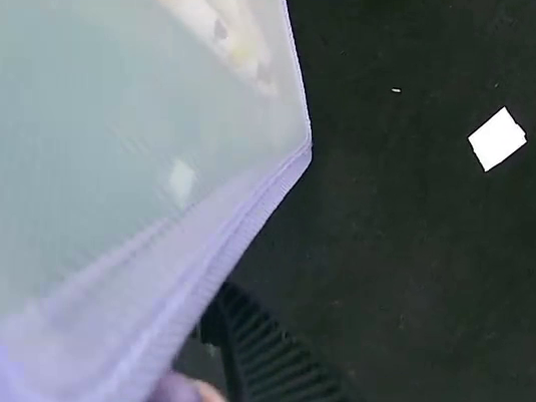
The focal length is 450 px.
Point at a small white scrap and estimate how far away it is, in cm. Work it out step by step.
Pixel: (498, 138)
Edges: (483, 124), (508, 156)
Apparent size = √((508 − 483)² + (156 − 124)²) = 41 px
Real size ≈ 2.2 cm
Depth = focal length × real size / apparent size = 450 × 2.2 / 41 = 24.1 cm
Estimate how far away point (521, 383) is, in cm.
26.9
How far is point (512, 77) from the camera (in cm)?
22.3
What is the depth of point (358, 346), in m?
0.263
